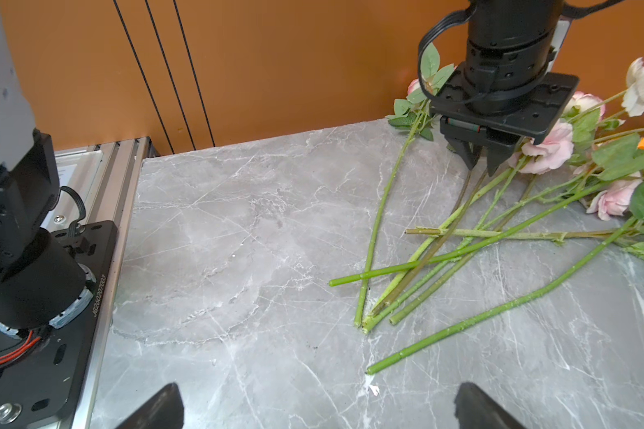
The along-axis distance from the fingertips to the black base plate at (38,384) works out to 8 cm.
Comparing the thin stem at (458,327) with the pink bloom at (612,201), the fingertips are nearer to the thin stem.
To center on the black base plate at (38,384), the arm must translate left.
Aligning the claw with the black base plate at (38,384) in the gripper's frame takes 20 cm to the left and 9 cm down.
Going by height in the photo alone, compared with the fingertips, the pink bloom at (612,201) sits higher.
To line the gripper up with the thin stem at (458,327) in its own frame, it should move 12 cm to the right and 8 cm down.
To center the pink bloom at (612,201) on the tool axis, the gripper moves 34 cm to the right and 2 cm down.
